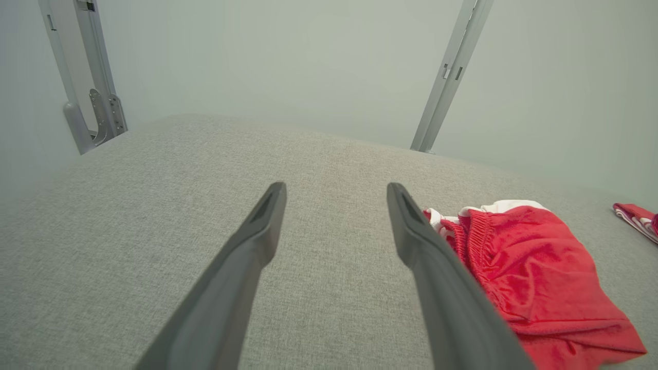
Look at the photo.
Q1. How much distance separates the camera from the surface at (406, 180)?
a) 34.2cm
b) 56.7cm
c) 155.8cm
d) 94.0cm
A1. a

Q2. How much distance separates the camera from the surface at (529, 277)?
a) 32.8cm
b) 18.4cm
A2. b

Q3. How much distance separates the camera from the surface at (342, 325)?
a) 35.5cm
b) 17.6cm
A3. b

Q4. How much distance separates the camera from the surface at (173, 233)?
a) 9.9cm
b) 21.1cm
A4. b

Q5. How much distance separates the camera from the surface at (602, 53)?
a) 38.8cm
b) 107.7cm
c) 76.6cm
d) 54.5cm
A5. d

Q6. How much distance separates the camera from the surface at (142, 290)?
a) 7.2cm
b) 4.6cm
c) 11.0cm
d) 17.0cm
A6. d

